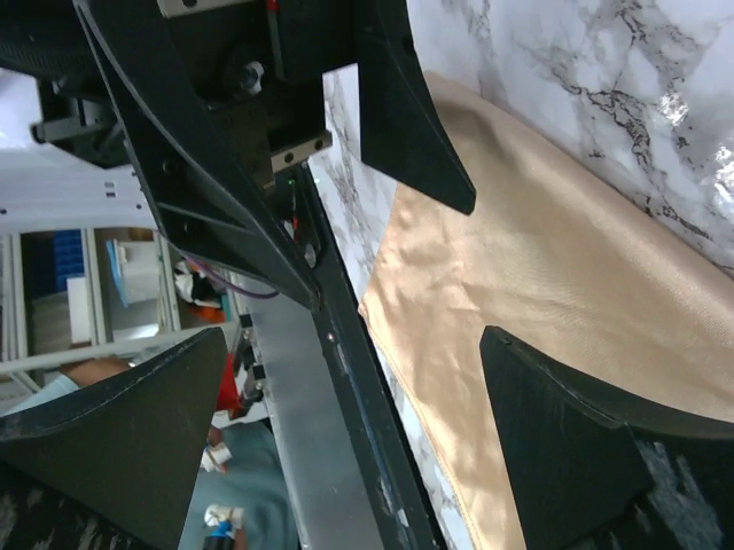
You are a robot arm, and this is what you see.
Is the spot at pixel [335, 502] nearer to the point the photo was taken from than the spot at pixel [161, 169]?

Nope

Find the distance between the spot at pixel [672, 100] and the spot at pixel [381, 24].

Looks like 120 millimetres.

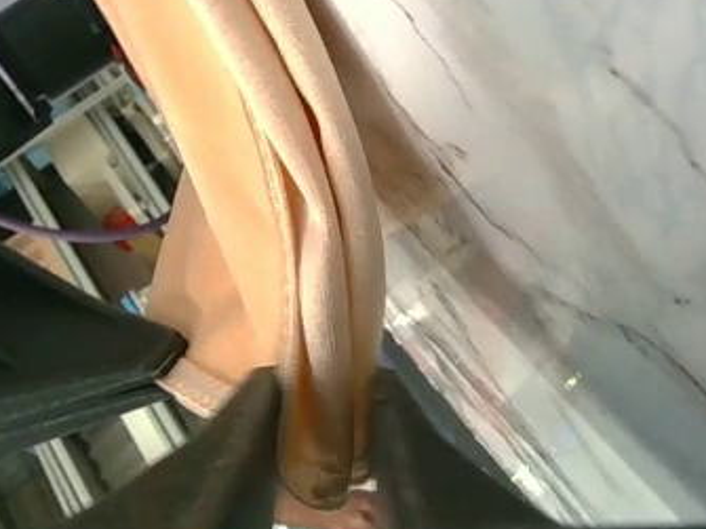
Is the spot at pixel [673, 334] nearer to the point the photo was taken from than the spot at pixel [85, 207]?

Yep

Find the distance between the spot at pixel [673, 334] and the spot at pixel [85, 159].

Looks like 2836 millimetres.

